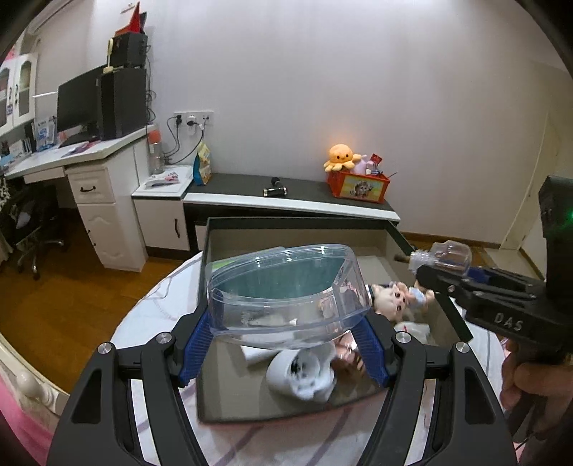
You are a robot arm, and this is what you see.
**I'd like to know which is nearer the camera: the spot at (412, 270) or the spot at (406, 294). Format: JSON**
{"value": "spot at (412, 270)"}

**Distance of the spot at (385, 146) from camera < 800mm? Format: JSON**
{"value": false}

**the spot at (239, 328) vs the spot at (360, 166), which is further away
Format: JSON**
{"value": "spot at (360, 166)"}

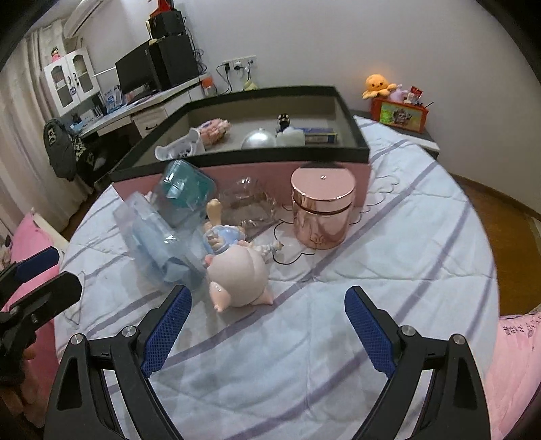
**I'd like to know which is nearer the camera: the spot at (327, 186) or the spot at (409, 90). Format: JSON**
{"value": "spot at (327, 186)"}

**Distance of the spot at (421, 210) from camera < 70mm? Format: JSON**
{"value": false}

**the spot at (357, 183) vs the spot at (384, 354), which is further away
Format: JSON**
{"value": "spot at (357, 183)"}

